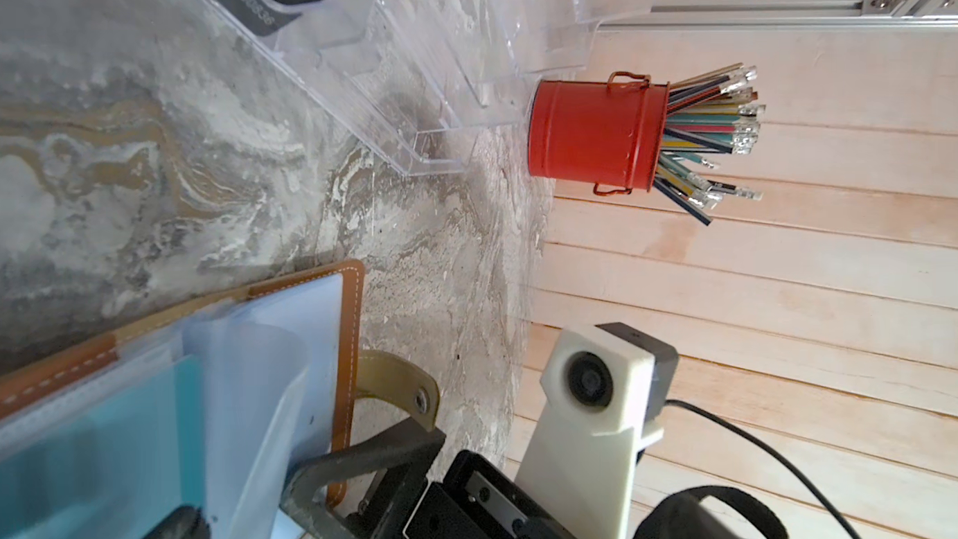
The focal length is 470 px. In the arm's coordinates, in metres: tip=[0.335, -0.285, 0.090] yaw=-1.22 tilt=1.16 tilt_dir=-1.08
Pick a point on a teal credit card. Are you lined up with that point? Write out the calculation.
Teal credit card: pixel (68, 479)
Spot straight below the gripper: (217, 449)
Gap right in the image ≈ -0.027 m
Gap up in the image ≈ 0.012 m (measured in the arm's xy plane; from this camera angle, the point appears below the landing spot)
Image right, in the arm's axes = (cos(yaw), sin(yaw)) = (cos(-1.22), sin(-1.22)) = (0.344, -0.939)
Image up, in the arm's axes = (-sin(yaw), cos(yaw)) = (0.939, 0.344)
Move = gap right × image right + gap up × image up = -0.027 × (0.344, -0.939) + 0.012 × (0.939, 0.344) = (0.002, 0.029) m
Target = tip + move = (0.335, -0.285) + (0.002, 0.029) = (0.337, -0.256) m
Distance to move = √(0.002² + 0.029²) = 0.029 m
Lined up (within 0.02 m)? 0.029 ≥ 0.02, so no
